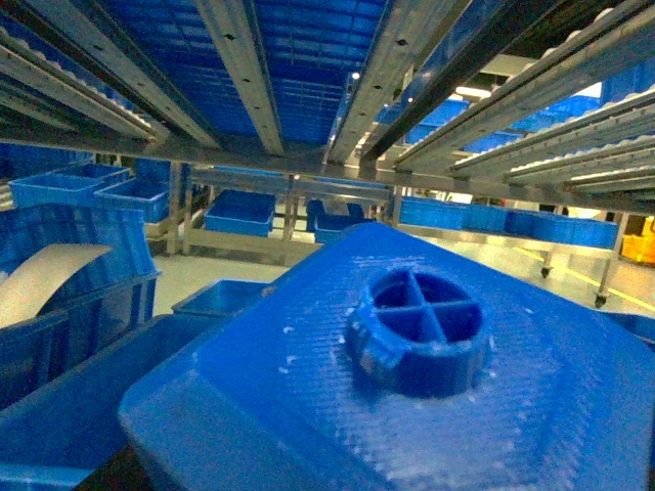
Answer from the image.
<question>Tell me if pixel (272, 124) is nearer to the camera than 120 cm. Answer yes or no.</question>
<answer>Yes.</answer>
